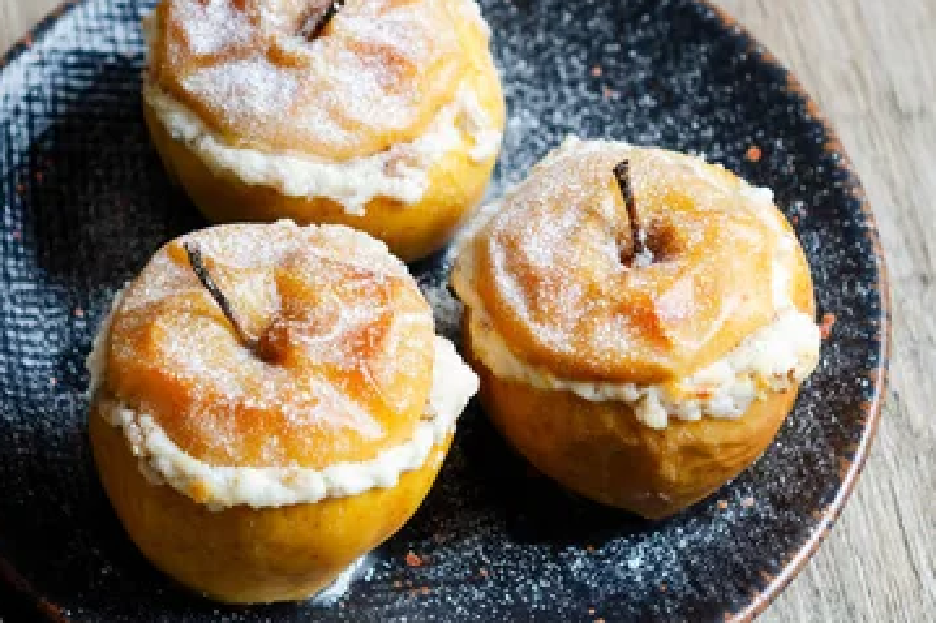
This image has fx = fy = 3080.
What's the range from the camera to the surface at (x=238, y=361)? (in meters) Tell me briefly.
I'd say 0.595 metres.

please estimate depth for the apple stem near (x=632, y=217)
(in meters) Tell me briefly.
0.616 metres or so.

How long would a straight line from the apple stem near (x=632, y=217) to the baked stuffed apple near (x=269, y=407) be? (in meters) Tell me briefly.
Roughly 0.085 metres in a straight line.

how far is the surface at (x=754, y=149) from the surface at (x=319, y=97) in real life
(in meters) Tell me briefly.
It's about 0.108 metres.

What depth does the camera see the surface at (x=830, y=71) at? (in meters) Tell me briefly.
It's 0.739 metres away.

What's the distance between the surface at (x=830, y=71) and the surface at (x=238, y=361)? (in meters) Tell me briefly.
It's about 0.206 metres.

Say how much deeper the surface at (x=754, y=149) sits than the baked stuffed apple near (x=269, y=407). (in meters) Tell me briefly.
That's about 0.097 metres.

